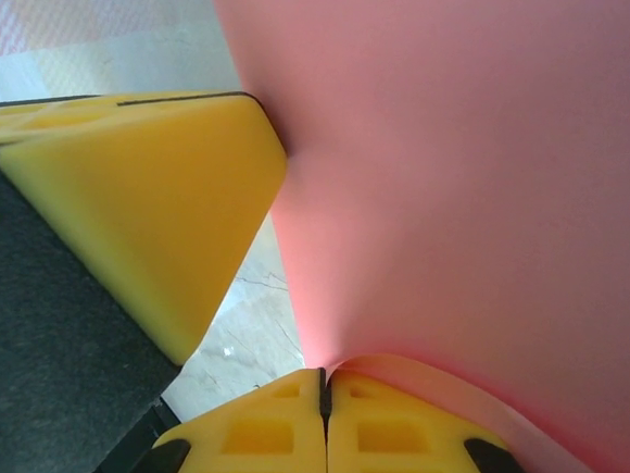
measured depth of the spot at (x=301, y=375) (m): 0.086
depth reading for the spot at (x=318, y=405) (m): 0.074
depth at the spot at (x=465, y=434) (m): 0.064
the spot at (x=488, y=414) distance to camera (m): 0.066
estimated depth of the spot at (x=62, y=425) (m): 0.051
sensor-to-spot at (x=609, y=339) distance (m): 0.047
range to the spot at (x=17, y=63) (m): 0.229
